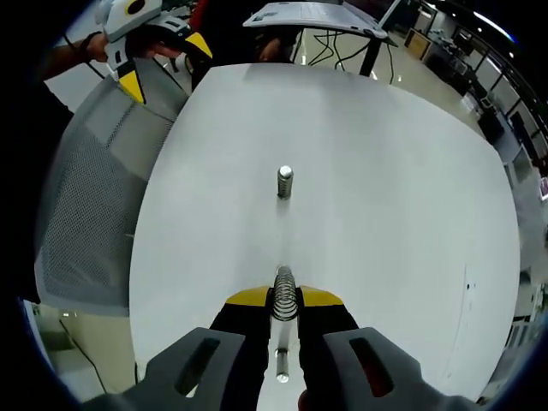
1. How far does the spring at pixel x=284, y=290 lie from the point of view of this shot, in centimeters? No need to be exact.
12 centimeters
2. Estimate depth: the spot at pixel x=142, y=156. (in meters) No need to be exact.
0.28 meters
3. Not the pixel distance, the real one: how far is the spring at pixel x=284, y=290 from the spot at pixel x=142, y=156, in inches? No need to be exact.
14 inches
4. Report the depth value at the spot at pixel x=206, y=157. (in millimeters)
244 millimeters
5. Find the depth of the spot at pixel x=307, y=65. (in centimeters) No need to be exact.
33 centimeters
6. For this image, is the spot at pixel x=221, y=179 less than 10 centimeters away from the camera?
no
